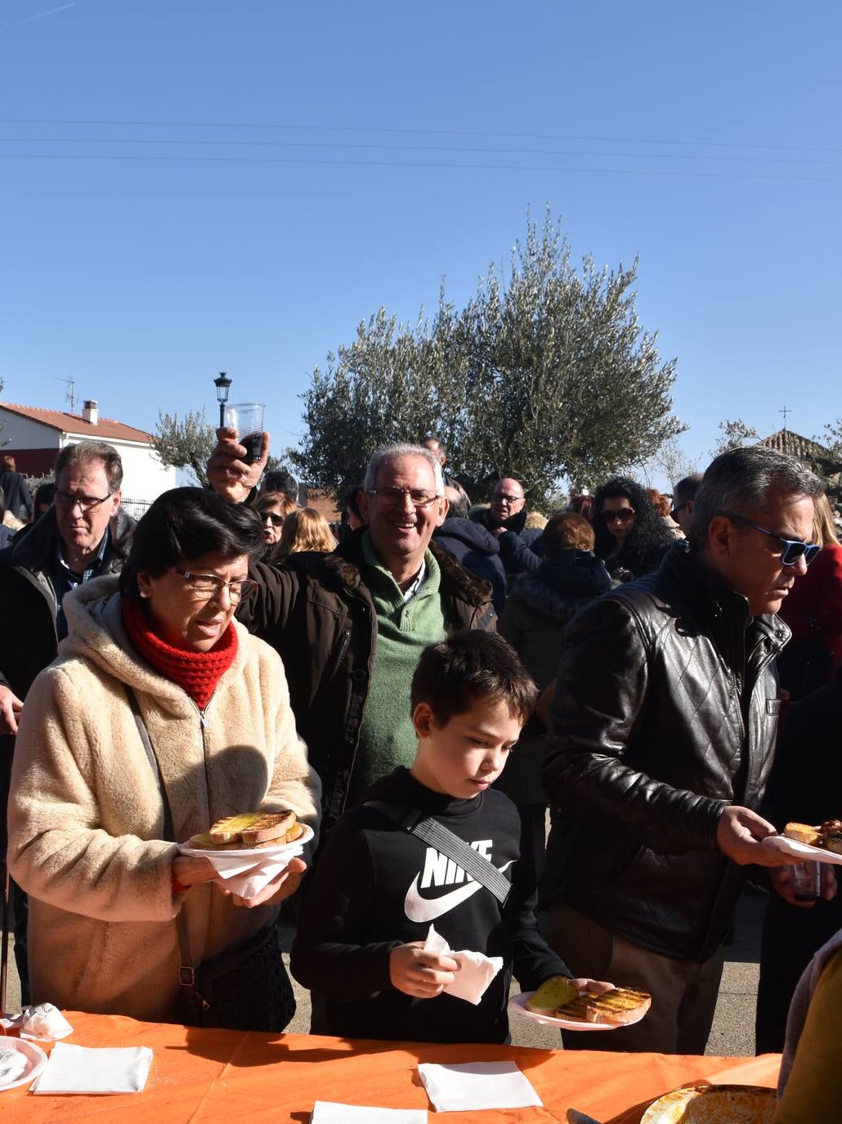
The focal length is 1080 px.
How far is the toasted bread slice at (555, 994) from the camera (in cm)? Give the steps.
Edges: (526, 1007), (571, 980)
True size ≈ 11.6 cm
Size in the image = √((571 - 526)² + (1007 - 980)²) = 52 px
Distance from the camera = focal length · true size / size in the image = 1080 · 11.6 / 52 = 240.9 cm
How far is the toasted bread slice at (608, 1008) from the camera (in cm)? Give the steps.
Edges: (559, 1006), (648, 1005)
True size ≈ 19.2 cm
Size in the image = √((648 - 559)² + (1006 - 1005)²) = 89 px
Distance from the camera = focal length · true size / size in the image = 1080 · 19.2 / 89 = 233.0 cm
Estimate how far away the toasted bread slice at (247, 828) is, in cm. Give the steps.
Edges: (208, 833), (296, 823)
True size ≈ 19.1 cm
Size in the image = √((296 - 208)² + (833 - 823)²) = 89 px
Distance from the camera = focal length · true size / size in the image = 1080 · 19.1 / 89 = 231.8 cm
